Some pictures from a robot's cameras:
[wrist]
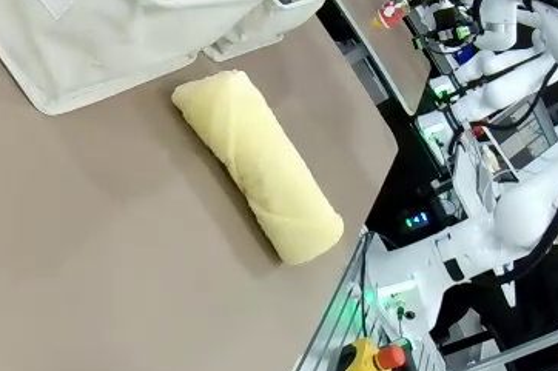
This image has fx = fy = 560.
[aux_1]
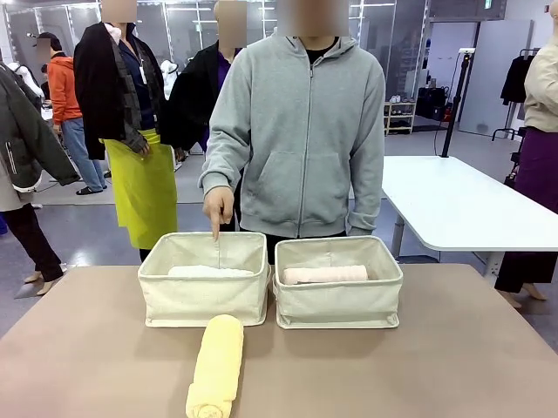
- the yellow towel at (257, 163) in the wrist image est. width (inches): 3
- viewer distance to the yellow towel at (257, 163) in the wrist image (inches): 22
